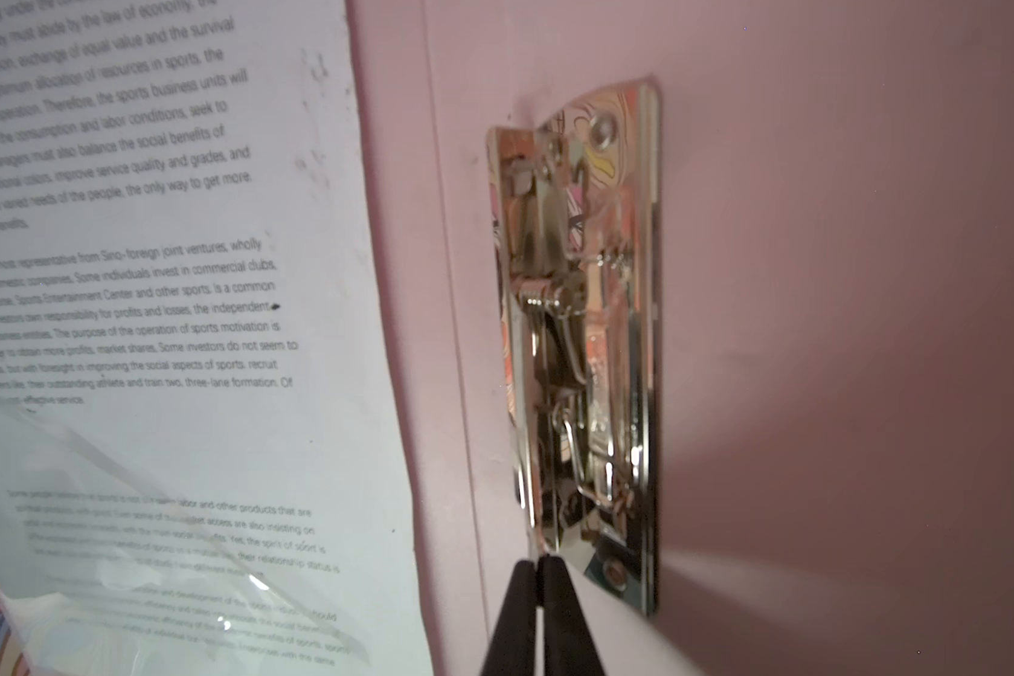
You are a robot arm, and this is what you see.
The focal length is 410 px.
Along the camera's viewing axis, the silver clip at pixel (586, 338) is 3.5 inches out.
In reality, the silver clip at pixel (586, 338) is 1.3 inches wide.
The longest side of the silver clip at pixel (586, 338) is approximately 3.9 inches.
